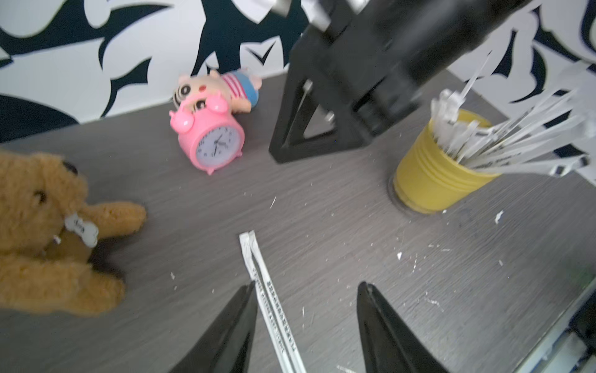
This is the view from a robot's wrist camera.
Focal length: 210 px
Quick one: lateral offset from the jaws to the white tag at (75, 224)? 26.9cm to the left
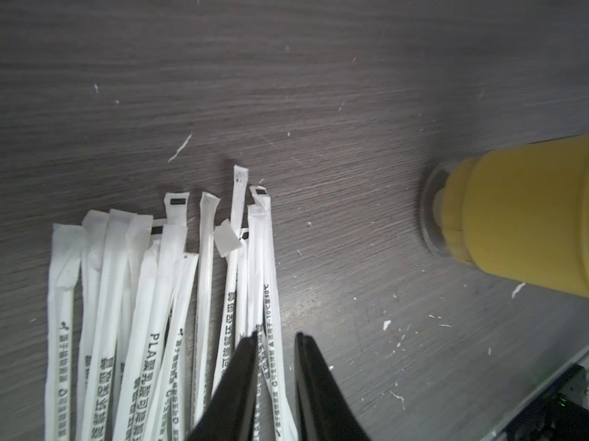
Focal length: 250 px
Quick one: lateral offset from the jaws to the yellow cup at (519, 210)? 17.7cm to the right
